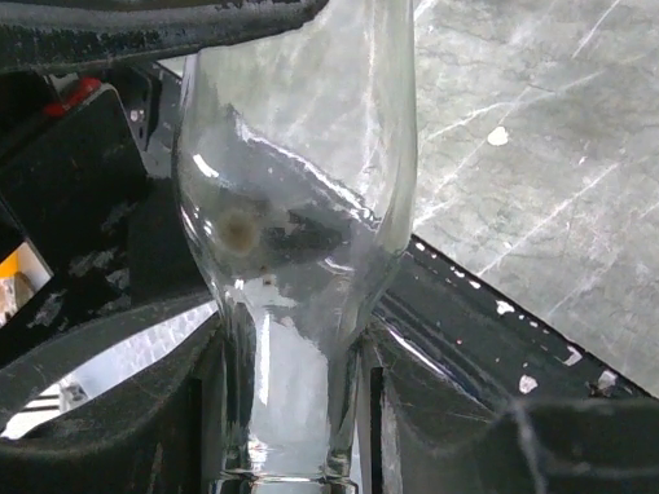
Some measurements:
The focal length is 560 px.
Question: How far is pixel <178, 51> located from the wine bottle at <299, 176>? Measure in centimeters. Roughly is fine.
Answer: 3

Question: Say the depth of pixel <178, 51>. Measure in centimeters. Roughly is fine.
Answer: 11

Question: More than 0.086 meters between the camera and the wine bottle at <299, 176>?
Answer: Yes

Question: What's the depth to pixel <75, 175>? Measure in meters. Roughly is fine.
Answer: 0.17

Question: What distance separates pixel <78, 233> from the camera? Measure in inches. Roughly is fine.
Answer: 7

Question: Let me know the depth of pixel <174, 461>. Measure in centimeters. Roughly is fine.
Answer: 7

